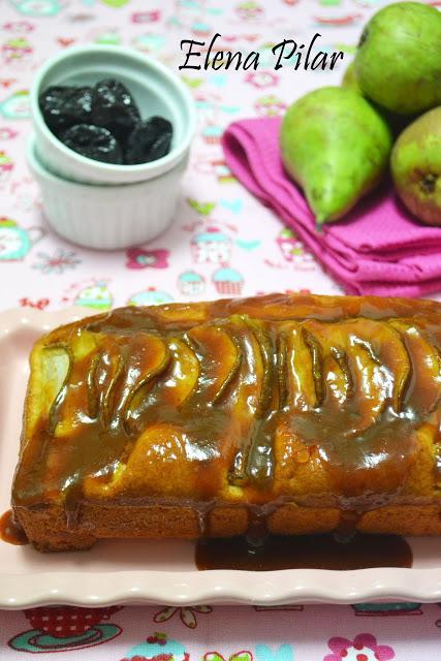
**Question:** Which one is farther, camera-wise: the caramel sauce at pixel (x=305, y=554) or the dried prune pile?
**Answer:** The dried prune pile is more distant.

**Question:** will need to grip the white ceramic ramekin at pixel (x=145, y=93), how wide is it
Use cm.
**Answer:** I'd estimate 9.2 cm.

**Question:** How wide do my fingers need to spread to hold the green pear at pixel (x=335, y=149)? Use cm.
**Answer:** I'd put it at 6.1 cm.

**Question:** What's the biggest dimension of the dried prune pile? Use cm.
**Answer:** About 7.5 cm.

